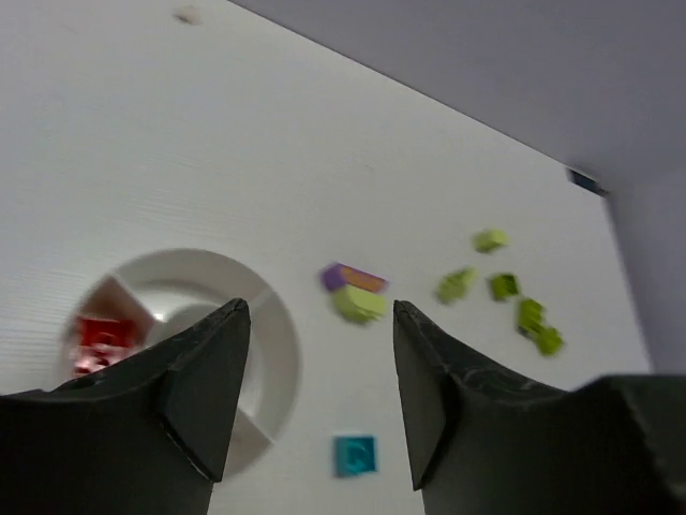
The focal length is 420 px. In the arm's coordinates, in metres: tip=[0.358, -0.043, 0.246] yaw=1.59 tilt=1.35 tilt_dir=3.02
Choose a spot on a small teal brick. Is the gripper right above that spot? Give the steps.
Small teal brick: at (356, 451)
Spot straight below the gripper: (178, 386)
Error right in the picture: about 0.161 m
Error up in the picture: about -0.047 m
Picture right, in the arm's axes = (cos(yaw), sin(yaw)) = (cos(1.59), sin(1.59)) = (-0.019, 1.000)
Picture up, in the arm's axes = (-sin(yaw), cos(yaw)) = (-1.000, -0.019)
Move = error right * picture right + error up * picture up = 0.161 * (-0.019, 1.000) + (-0.047) * (-1.000, -0.019) = (0.044, 0.162) m
Goal = tip + move = (0.358, -0.043) + (0.044, 0.162) = (0.402, 0.119) m
Length of the move = sqrt(0.044^2 + 0.162^2) = 0.168 m
Lined up (within 0.02 m)? 0.168 >= 0.02, so no
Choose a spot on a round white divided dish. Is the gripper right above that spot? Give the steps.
Round white divided dish: at (165, 290)
Spot straight below the gripper: (178, 386)
Error right in the picture: about -0.032 m
Error up in the picture: about 0.051 m
Picture right, in the arm's axes = (cos(yaw), sin(yaw)) = (cos(1.59), sin(1.59)) = (-0.019, 1.000)
Picture up, in the arm's axes = (-sin(yaw), cos(yaw)) = (-1.000, -0.019)
Move = error right * picture right + error up * picture up = -0.032 * (-0.019, 1.000) + 0.051 * (-1.000, -0.019) = (-0.050, -0.033) m
Goal = tip + move = (0.358, -0.043) + (-0.050, -0.033) = (0.308, -0.076) m
Length of the move = sqrt((-0.050)^2 + (-0.033)^2) = 0.060 m
Lined up (within 0.02 m)? 0.060 >= 0.02, so no
